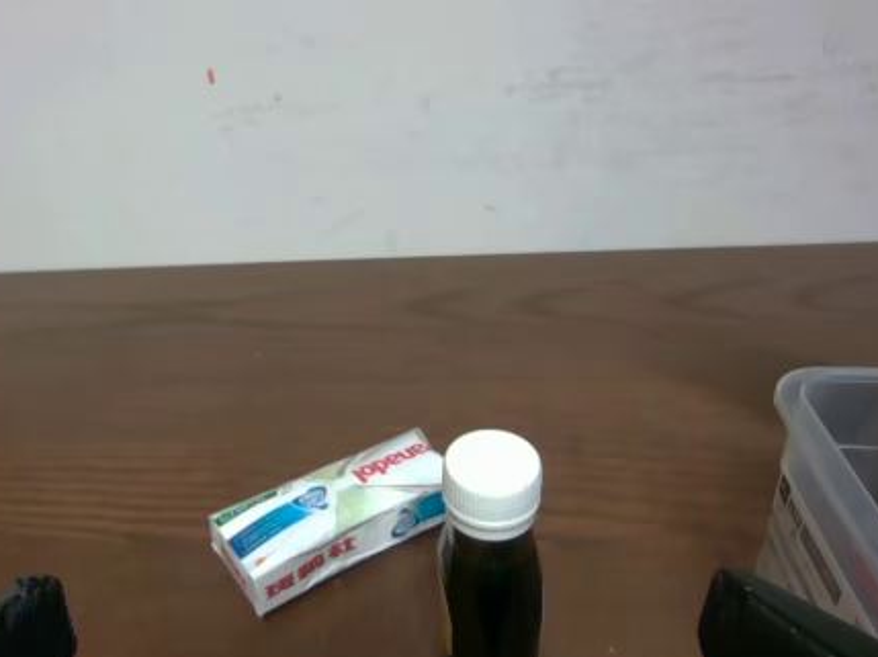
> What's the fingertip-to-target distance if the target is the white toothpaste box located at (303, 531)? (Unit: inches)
About 8 inches
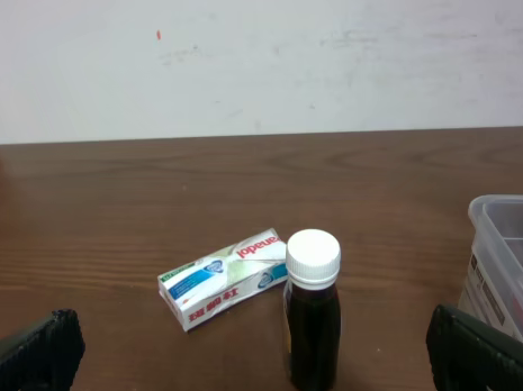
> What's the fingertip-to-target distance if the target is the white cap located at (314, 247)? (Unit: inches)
About 4 inches
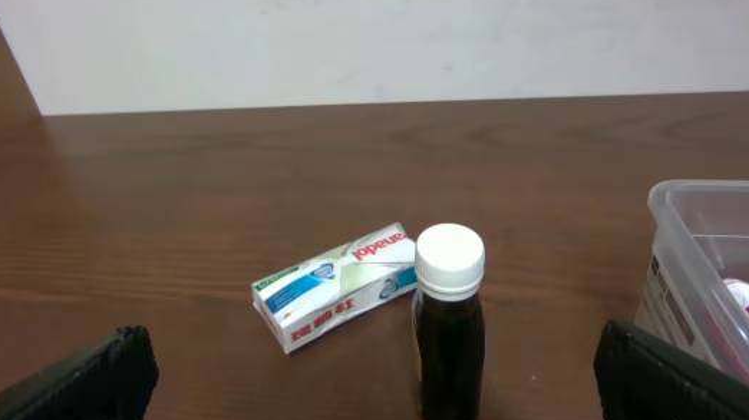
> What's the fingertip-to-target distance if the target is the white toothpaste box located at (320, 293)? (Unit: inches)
About 8 inches
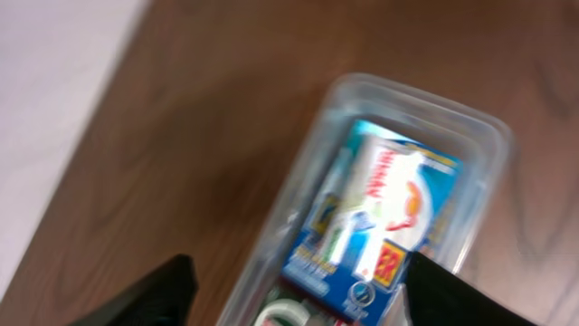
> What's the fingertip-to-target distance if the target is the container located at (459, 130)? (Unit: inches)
About 8 inches
